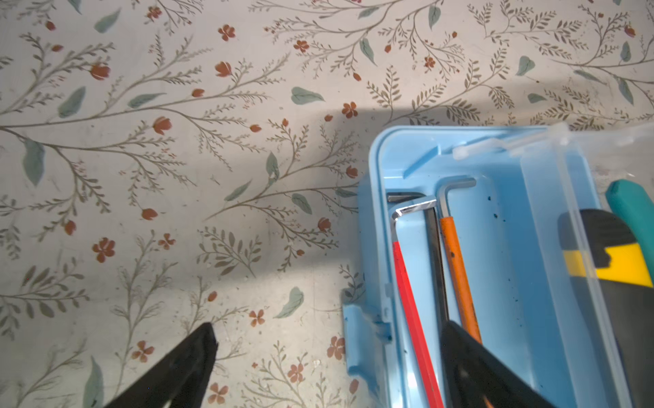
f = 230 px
**quick one: in the image, would the orange-handled pick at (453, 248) go down or up to get to the tool kit?**
down

**Sideways direction to move the gripper toward the orange-handled pick?**
right

**As seen in the picture, which way should the gripper move horizontally to close the gap between itself and the tool kit?**
right

**Is it true that advancing the gripper 20 cm would make its fingertips overshoot the orange-handled pick? (yes/no)**
yes

